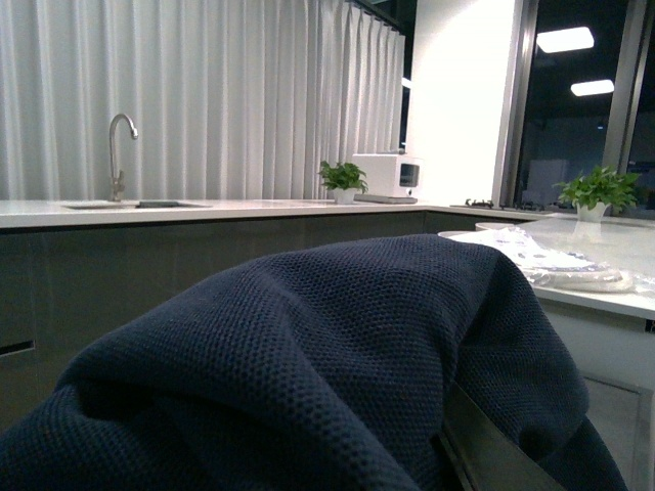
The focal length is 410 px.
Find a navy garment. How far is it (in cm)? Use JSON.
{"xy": [208, 414], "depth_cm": 6.4}
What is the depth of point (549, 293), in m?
0.67
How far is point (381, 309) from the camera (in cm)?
7.5
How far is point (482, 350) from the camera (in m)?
0.09
